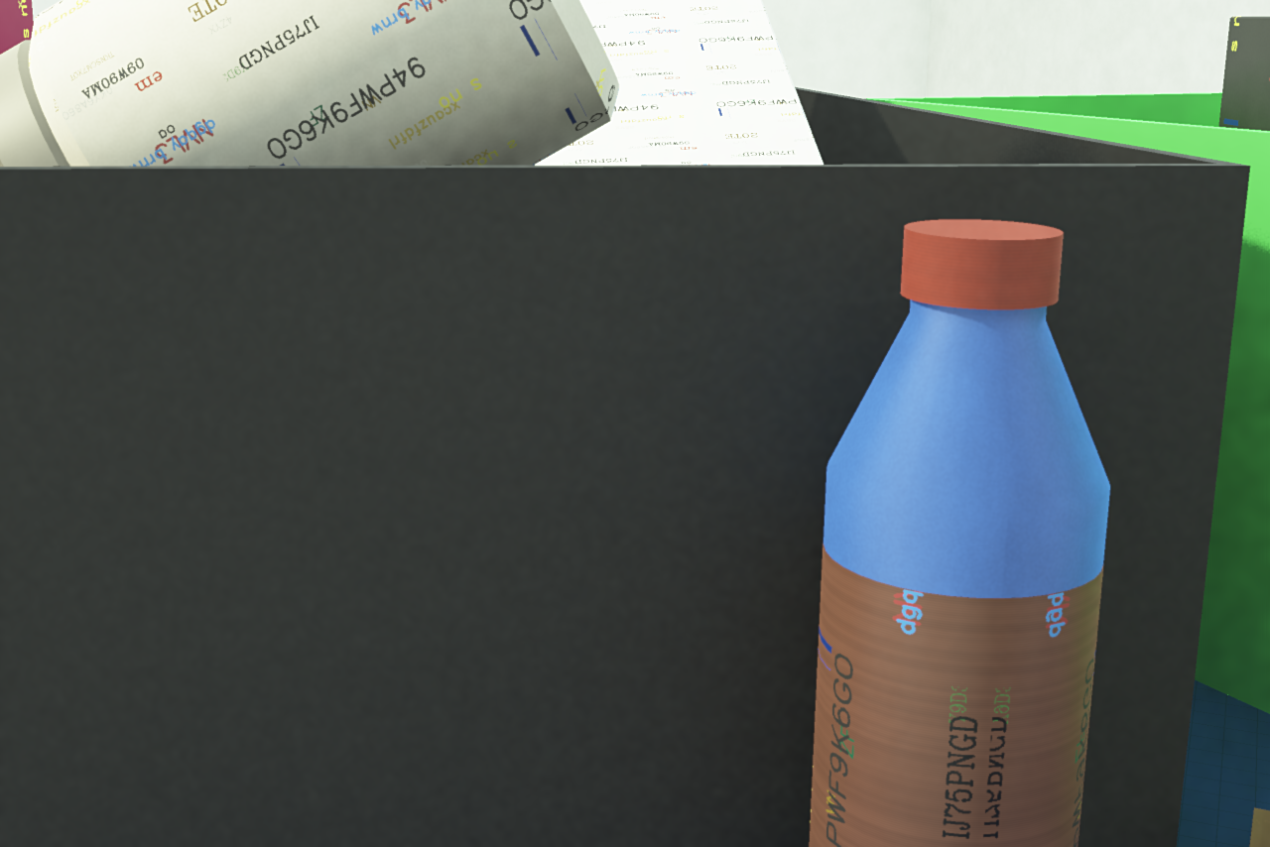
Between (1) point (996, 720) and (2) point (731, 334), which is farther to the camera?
(2) point (731, 334)

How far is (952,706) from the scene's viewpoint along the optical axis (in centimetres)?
30.3

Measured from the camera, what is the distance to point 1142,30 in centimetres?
368.1

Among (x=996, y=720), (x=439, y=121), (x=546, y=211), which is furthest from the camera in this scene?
(x=439, y=121)

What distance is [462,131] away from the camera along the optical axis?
0.364 meters

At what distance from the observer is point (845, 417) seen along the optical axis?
13.76 inches

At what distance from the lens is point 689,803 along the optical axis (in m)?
0.366

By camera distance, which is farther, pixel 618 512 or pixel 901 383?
pixel 618 512

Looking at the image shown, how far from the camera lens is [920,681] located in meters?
0.304

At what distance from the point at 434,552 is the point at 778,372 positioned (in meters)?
0.083

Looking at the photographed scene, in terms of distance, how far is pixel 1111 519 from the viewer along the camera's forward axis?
1.205 ft

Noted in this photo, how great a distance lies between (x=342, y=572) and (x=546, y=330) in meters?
0.067

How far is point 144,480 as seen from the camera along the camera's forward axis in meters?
0.326

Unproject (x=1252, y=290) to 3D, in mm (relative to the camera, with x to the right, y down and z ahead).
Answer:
(180, -39, 466)

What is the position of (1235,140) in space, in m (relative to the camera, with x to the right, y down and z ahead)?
(0.175, -0.083, 0.465)

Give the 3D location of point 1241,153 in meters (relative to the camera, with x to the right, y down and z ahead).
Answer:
(0.176, -0.079, 0.464)

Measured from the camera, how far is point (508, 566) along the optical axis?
1.130 feet

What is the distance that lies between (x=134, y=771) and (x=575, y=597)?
101 millimetres

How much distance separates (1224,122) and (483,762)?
1.425 feet

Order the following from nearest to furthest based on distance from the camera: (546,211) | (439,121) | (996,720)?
(996,720)
(546,211)
(439,121)

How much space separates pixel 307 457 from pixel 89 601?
0.177ft

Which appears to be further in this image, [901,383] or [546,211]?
[546,211]

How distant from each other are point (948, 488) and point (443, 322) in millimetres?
108
